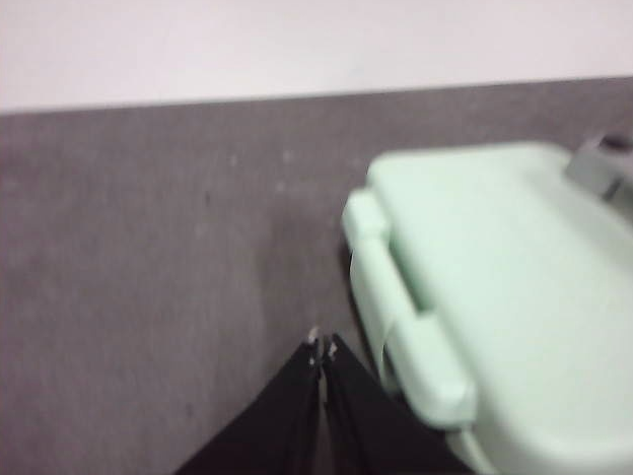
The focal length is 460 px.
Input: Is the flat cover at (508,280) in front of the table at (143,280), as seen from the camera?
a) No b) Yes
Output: b)
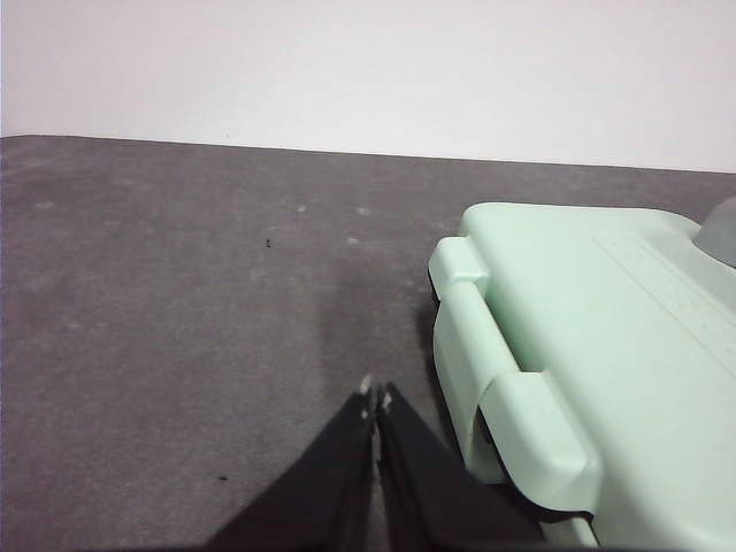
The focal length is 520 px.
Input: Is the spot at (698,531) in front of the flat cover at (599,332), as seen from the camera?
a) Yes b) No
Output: a)
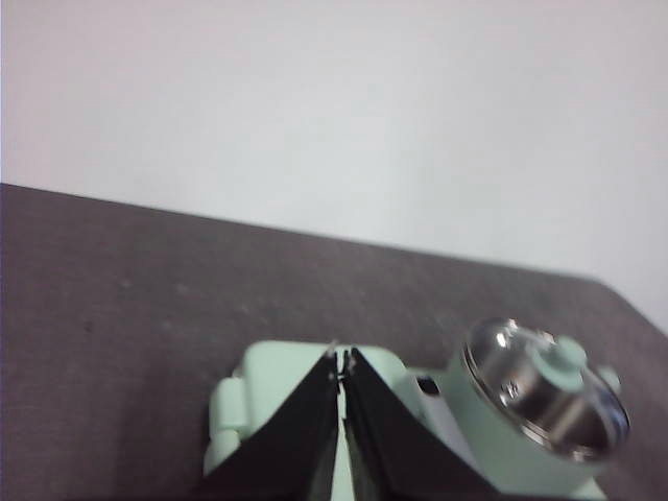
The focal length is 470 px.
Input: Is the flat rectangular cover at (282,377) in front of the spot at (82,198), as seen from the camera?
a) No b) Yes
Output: b)
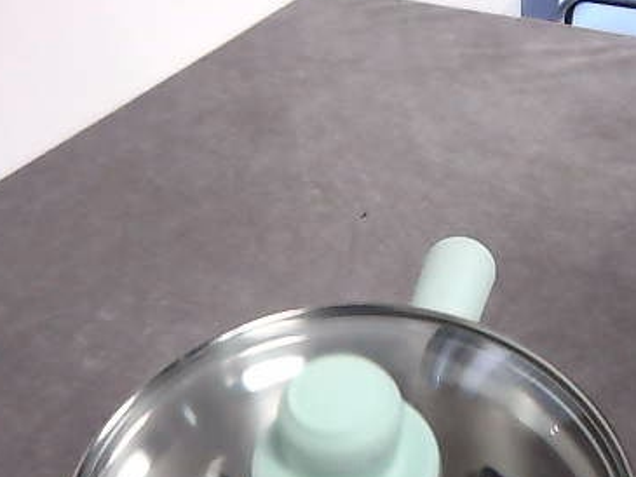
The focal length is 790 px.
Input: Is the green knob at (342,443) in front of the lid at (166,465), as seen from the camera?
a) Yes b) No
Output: a)
